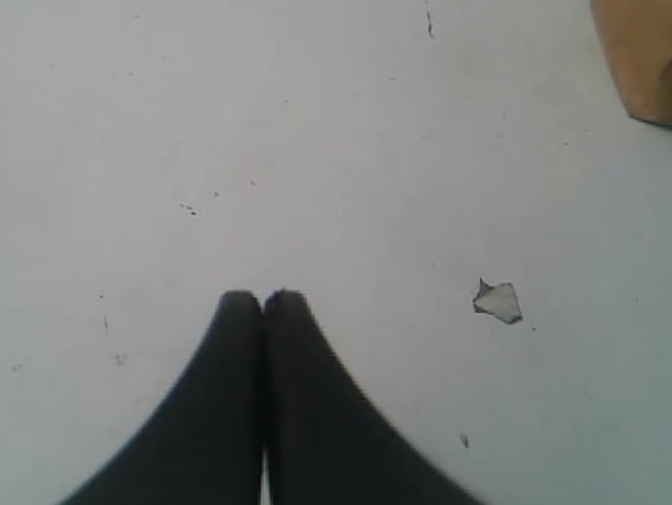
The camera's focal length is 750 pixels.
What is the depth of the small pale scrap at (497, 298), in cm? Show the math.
Actual size ~ 1.8 cm
Opposite edges: (478, 291), (519, 307)
Size in the image = sqrt((519 - 478)**2 + (307 - 291)**2) = 44 px
Depth = focal length * actual size / size in the image = 750 * 1.8 / 44 = 30.7 cm
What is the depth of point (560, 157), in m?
0.39
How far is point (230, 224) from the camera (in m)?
0.33
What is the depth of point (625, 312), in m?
0.33
